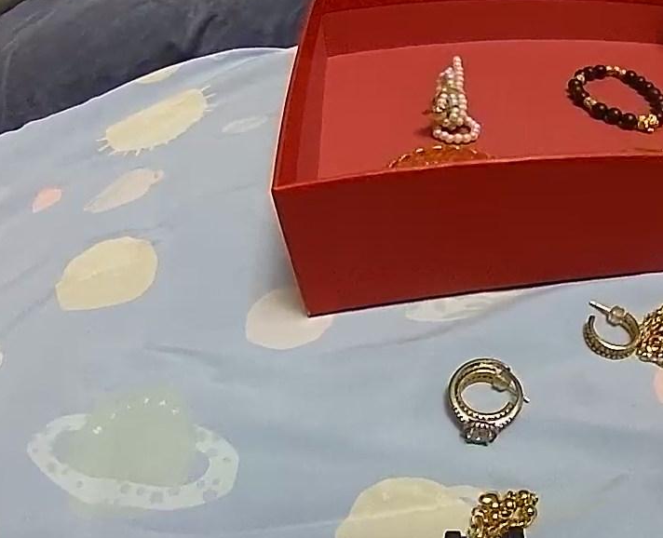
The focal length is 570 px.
i need the depth for pixel (385, 111)
Measure in cm. Answer in JSON.
Answer: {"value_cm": 28.9}
Which of pixel (223, 185) and pixel (424, 534) is at the front, depth-wise? Answer in JSON.
Answer: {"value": "pixel (424, 534)"}
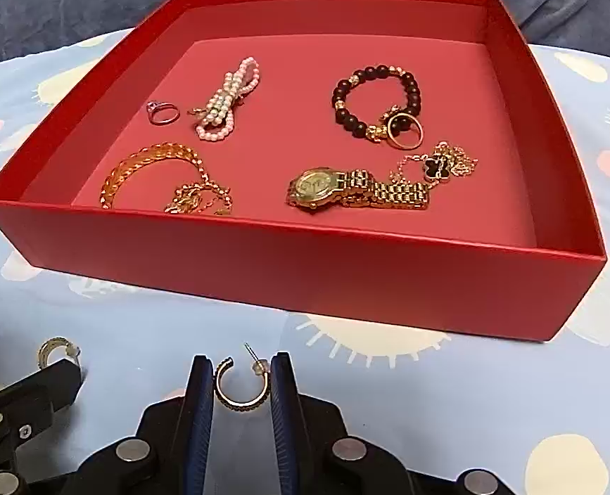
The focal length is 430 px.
i need the depth for pixel (416, 388)
Measure in cm. Answer in JSON.
Answer: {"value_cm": 13.9}
Which of pixel (13, 233) and pixel (447, 423) is at the front, depth-wise? Answer in JSON.
Answer: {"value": "pixel (447, 423)"}
